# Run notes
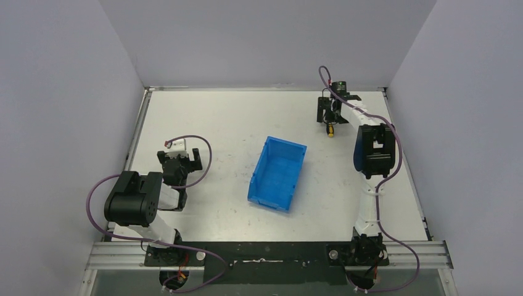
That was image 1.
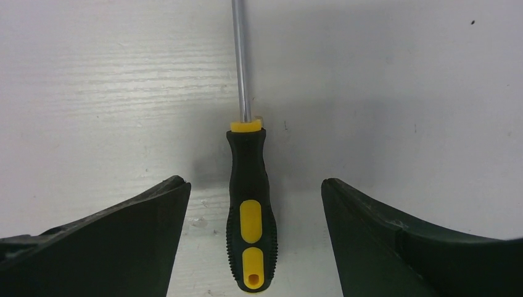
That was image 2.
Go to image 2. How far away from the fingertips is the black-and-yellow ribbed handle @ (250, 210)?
approx 1.6 cm
